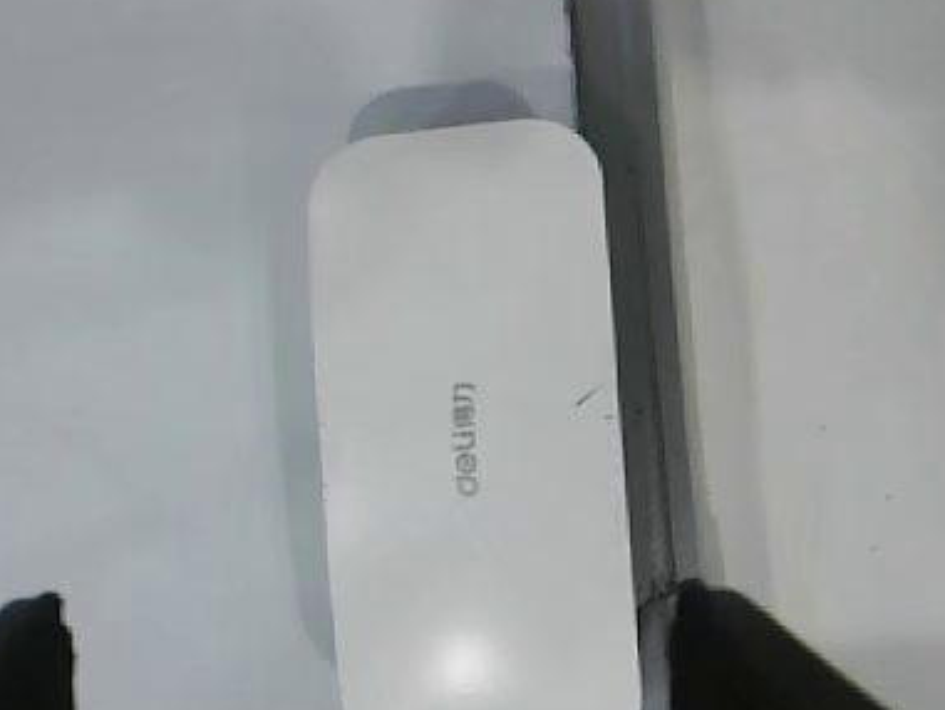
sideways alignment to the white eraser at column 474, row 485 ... right: 2.5 cm
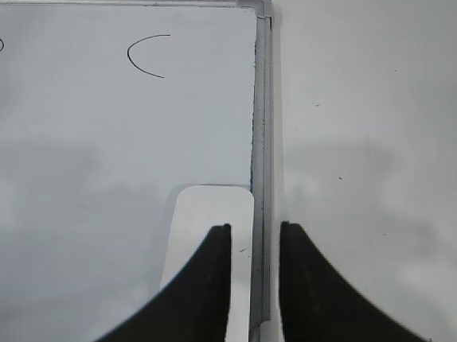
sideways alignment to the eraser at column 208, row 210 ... left: 3.2 cm
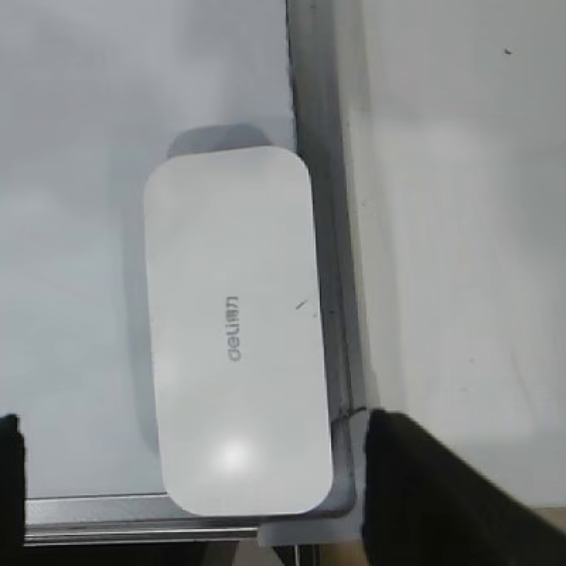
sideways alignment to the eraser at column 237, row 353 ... right: 1.9 cm
